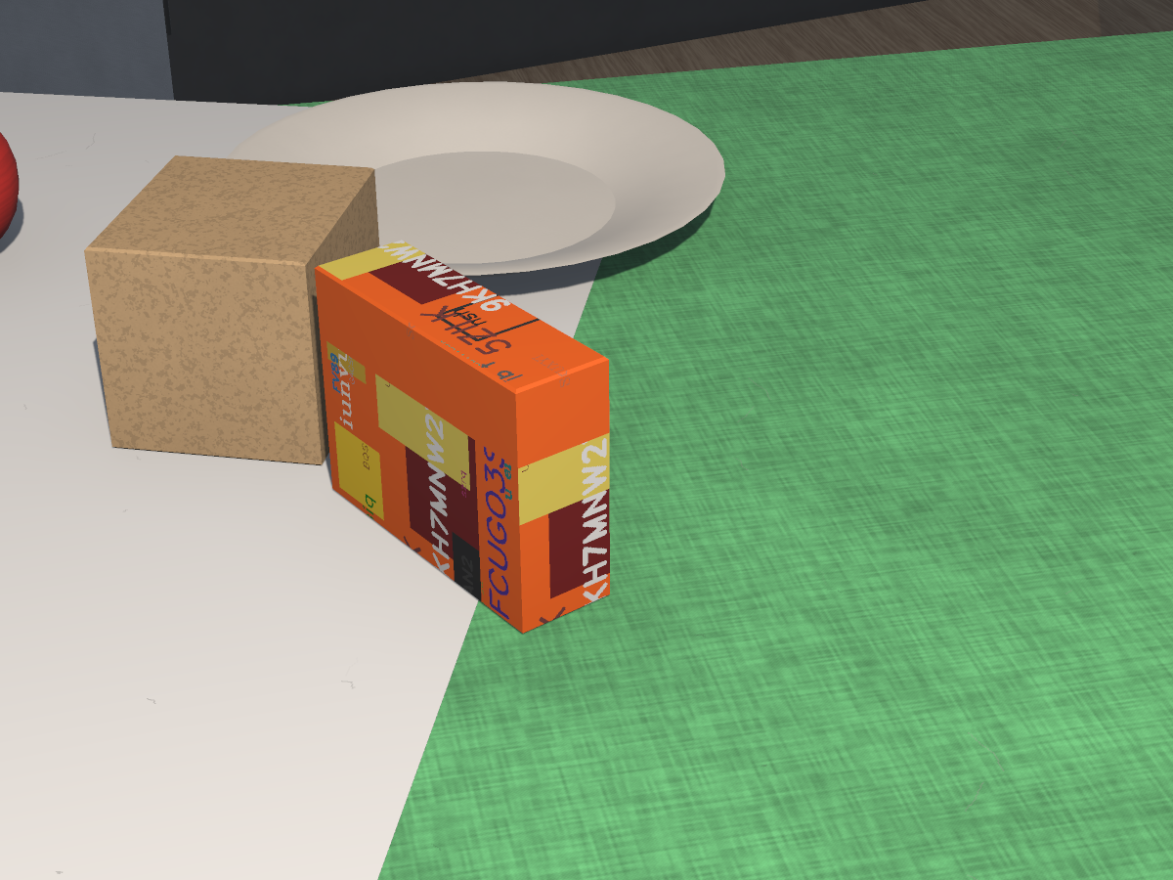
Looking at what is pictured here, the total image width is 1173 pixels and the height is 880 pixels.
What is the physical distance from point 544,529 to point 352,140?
1.071 ft

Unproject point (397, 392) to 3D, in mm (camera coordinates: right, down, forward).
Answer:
(-50, -12, 532)

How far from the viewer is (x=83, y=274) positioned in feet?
2.339

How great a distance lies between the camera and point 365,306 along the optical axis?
1.745 feet

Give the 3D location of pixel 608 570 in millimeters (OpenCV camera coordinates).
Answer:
(6, 34, 530)

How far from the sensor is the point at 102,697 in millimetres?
498

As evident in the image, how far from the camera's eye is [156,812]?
1.512 ft

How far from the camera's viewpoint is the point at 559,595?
522 millimetres

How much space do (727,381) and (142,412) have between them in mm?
181

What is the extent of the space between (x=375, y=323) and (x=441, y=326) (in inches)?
0.93

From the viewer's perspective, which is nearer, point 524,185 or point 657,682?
point 657,682

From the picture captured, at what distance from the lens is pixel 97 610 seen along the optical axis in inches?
20.91

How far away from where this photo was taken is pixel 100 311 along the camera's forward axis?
58.2cm

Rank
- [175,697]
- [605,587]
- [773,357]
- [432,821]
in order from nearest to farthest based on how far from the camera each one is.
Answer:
[432,821] < [175,697] < [605,587] < [773,357]

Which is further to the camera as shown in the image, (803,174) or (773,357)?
(803,174)

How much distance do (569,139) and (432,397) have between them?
301 millimetres

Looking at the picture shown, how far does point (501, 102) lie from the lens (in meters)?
0.818

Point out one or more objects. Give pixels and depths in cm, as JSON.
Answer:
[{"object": "box", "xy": [468, 430], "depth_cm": 50.8}]
